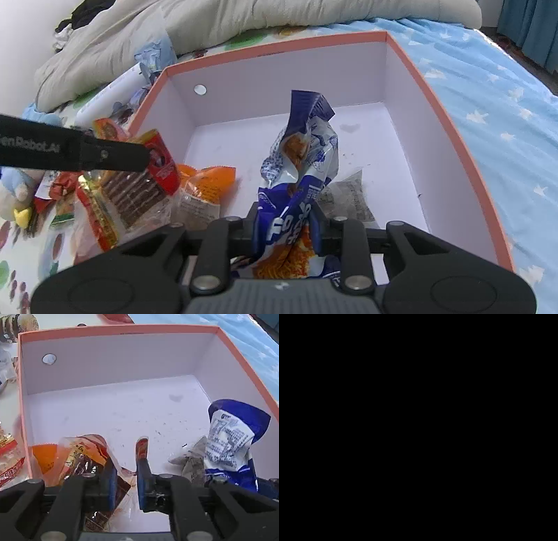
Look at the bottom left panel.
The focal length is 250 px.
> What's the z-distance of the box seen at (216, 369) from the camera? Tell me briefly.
39.6 centimetres or so.
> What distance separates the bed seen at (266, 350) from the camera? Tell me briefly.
Close to 58.7 centimetres.
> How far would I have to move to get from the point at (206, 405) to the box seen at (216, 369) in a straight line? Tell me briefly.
It comes to 6.6 centimetres.
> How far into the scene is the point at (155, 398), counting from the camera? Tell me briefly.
It's about 40.3 centimetres away.
